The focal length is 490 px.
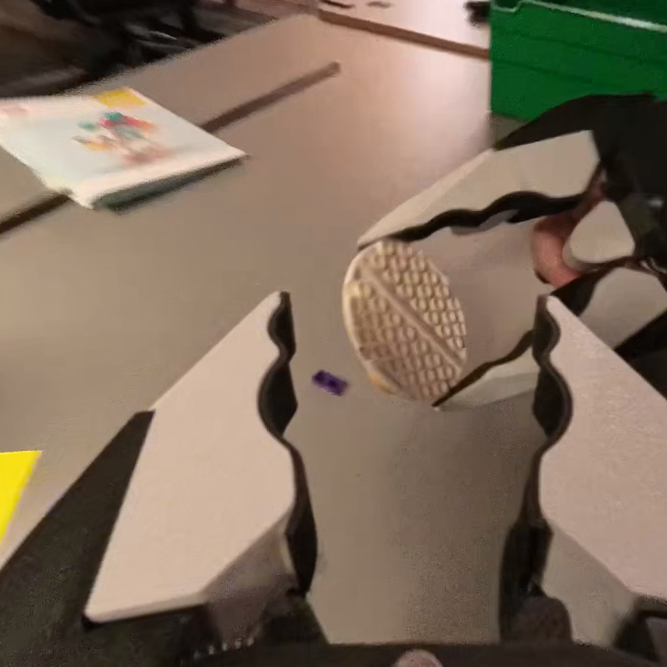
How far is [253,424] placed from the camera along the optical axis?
3.58 inches

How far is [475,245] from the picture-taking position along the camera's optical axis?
338 mm

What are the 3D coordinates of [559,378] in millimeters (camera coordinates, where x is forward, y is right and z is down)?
(93, 46, 9)

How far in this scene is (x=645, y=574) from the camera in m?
0.057

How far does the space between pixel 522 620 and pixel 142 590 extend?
14.0 cm

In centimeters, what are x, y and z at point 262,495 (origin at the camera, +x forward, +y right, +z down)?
(7.7, -1.0, 2.5)

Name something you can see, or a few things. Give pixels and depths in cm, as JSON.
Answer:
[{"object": "booklet", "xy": [108, 141], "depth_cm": 43.9}, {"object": "disc", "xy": [403, 326], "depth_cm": 18.4}, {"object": "green bin", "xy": [648, 33], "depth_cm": 34.2}]

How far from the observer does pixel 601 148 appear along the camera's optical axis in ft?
0.602

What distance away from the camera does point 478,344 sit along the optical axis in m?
0.275

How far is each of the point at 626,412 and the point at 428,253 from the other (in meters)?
0.263

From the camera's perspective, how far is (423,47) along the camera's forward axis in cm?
62.2

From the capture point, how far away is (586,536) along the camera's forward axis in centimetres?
6.3

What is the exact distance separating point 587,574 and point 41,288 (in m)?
0.351

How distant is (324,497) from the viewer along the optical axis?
0.726ft

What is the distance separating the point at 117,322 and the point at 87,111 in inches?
10.39
